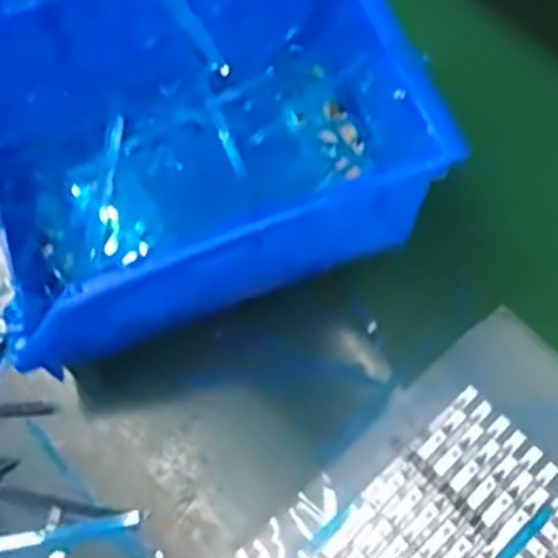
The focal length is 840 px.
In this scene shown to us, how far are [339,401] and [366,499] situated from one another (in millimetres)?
32

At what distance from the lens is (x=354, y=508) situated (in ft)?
0.853

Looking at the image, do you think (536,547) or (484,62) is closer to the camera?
(536,547)

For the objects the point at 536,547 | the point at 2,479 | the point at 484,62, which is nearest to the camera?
the point at 536,547

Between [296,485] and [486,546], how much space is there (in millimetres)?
60

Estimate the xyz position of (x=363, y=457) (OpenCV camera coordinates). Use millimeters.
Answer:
(27, 56, 266)

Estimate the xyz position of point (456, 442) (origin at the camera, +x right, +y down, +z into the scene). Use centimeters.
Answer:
(5.5, 5.0, 26.2)

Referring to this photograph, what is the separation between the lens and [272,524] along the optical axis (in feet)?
0.868

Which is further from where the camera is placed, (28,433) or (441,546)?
(28,433)

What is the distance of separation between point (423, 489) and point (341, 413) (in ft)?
0.113

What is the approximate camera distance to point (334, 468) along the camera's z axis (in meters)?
0.266

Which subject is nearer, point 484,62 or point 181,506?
point 181,506

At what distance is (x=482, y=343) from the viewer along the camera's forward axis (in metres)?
0.278

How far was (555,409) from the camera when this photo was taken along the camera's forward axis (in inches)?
10.57

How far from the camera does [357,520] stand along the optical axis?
259mm

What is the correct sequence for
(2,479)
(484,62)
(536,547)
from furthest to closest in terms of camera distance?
(484,62)
(2,479)
(536,547)

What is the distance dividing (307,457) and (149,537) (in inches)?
2.17

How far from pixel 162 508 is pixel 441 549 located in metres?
0.087

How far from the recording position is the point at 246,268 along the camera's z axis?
0.258 meters

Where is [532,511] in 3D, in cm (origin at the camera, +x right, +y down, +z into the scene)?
(7.5, 6.9, 25.3)

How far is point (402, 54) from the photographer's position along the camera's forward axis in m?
0.236

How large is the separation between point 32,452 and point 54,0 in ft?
0.477

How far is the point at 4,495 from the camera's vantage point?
275 mm
